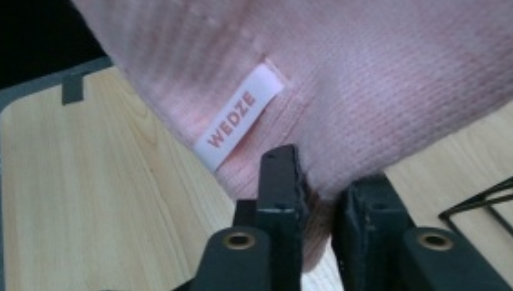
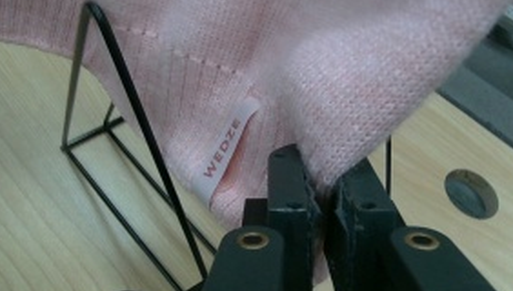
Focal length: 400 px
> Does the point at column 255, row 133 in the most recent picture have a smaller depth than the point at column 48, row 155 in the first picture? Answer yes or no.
yes
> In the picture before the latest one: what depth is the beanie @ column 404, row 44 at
roughly 8.9 centimeters
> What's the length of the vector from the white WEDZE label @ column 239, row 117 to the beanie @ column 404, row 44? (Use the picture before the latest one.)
roughly 6.9 centimeters
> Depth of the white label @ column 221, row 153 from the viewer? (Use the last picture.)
roughly 15.1 centimeters
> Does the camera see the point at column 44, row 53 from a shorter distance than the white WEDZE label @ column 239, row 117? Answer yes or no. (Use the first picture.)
no
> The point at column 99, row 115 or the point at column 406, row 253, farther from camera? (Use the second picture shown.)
the point at column 99, row 115
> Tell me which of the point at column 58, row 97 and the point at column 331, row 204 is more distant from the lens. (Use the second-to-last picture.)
the point at column 58, row 97
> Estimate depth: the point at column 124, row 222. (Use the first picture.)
roughly 29.8 centimeters
